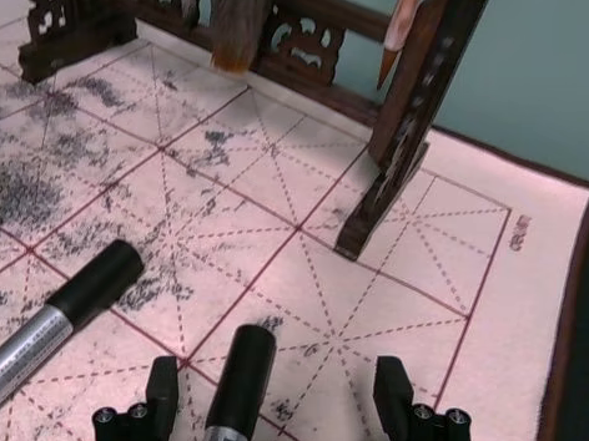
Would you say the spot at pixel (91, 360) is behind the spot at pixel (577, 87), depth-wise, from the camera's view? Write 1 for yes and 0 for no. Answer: 0
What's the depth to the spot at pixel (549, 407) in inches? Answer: 8.7
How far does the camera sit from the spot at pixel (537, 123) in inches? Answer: 13.4
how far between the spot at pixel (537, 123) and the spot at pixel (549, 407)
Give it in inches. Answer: 7.7
